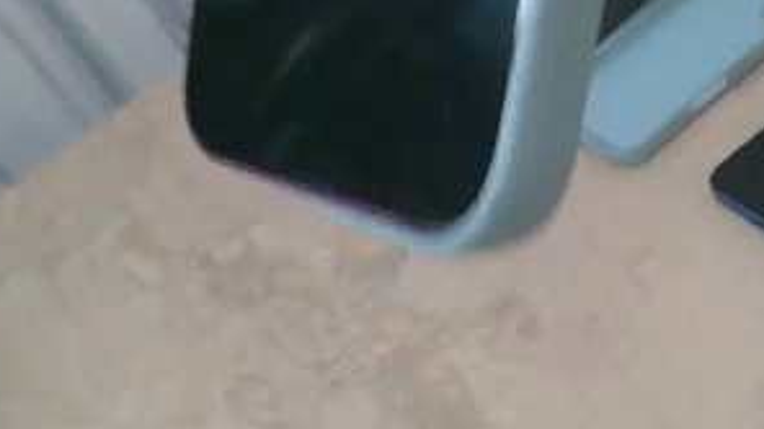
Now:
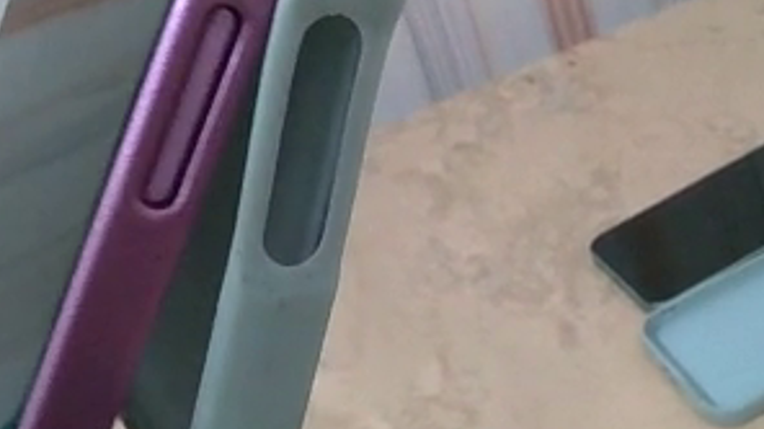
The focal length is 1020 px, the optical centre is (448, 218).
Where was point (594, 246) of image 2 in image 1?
hidden
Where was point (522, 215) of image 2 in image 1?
hidden
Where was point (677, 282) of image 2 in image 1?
hidden
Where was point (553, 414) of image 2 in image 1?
hidden
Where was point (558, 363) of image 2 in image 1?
hidden
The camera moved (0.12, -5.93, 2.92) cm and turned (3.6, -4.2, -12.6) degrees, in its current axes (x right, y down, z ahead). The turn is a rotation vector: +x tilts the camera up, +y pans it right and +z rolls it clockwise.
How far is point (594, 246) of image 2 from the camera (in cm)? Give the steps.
Same point in image 1: hidden, so can't triangulate
Estimated depth ≈ 53.2 cm
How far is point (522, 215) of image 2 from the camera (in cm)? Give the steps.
Same point in image 1: hidden, so can't triangulate
Estimated depth ≈ 58.6 cm
